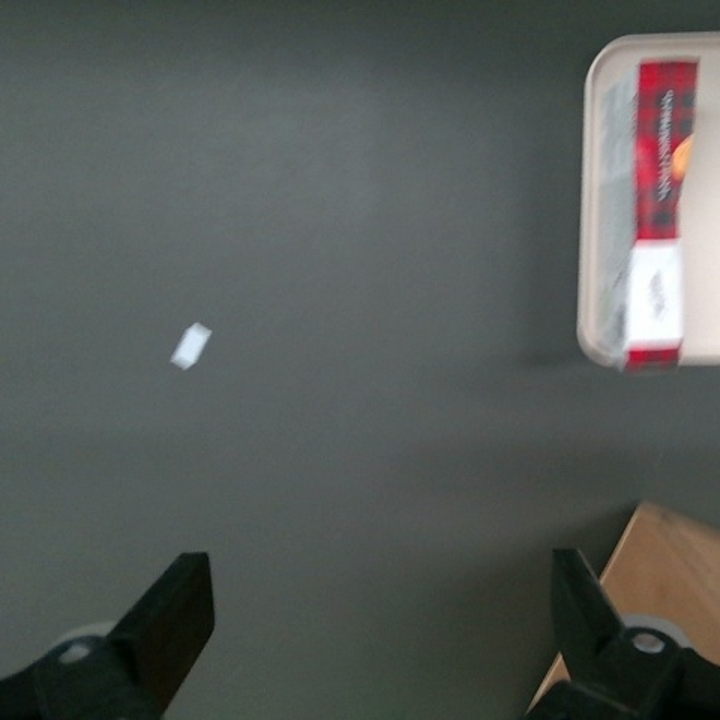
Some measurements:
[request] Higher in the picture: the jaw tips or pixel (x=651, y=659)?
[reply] the jaw tips
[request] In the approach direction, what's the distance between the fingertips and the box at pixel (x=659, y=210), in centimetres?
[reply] 28.6 centimetres
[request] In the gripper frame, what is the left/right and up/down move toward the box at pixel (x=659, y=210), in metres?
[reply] right by 0.190 metres / up by 0.122 metres
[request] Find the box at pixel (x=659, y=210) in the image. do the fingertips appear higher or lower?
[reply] lower
